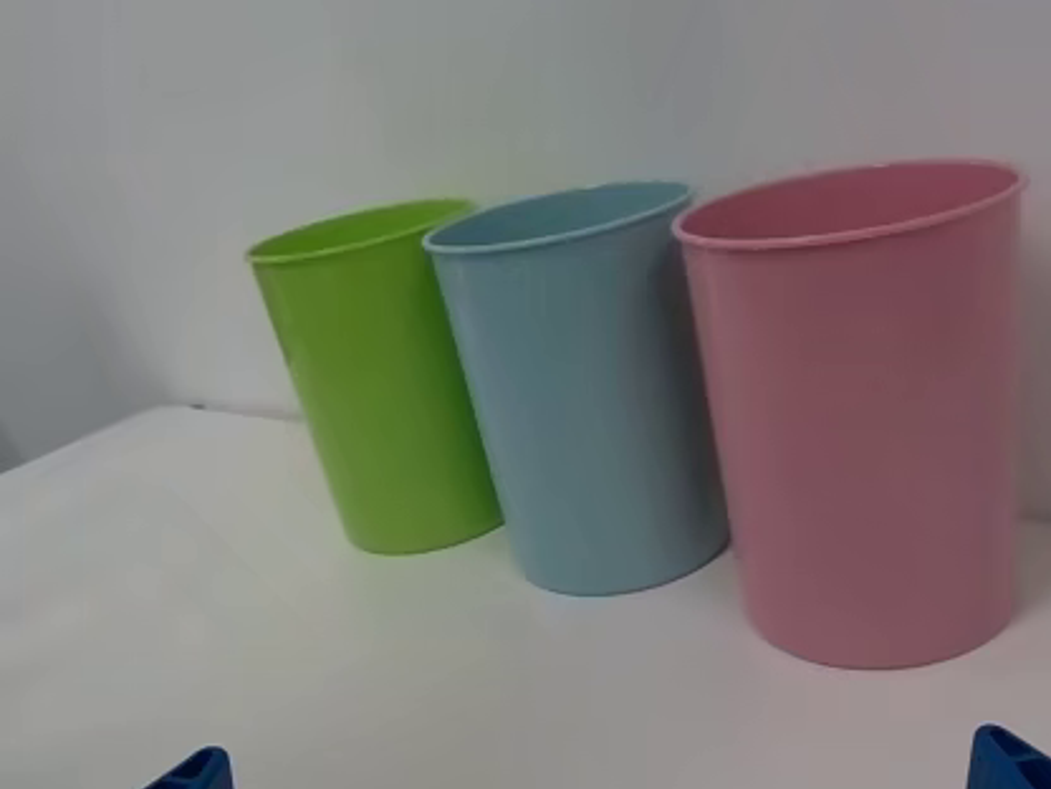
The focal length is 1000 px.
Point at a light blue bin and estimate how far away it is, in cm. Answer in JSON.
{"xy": [579, 345], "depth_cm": 54.5}
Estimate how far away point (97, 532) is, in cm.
87.0
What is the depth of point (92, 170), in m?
1.059
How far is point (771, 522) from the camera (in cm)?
49.5
